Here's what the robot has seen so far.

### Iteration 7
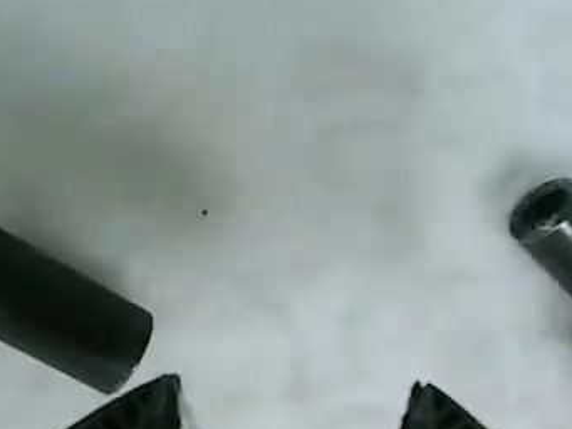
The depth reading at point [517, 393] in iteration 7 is 181 mm.
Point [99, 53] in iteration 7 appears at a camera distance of 138 mm.

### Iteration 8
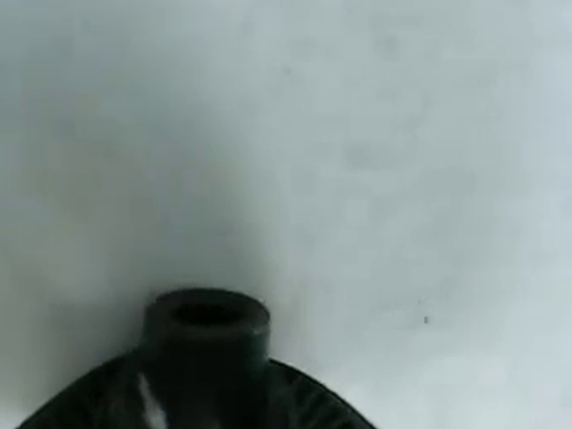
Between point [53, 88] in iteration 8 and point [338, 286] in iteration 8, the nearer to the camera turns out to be point [53, 88] in iteration 8.
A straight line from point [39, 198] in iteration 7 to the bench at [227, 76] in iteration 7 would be 43 mm long.
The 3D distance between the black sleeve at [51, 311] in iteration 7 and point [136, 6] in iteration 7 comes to 58 mm.
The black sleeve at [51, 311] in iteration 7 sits 124 mm from the camera.
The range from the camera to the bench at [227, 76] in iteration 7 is 148 mm.
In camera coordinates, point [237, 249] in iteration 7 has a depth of 151 mm.
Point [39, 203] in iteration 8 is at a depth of 99 mm.
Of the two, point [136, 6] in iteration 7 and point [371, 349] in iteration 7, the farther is point [371, 349] in iteration 7.
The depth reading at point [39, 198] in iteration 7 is 135 mm.
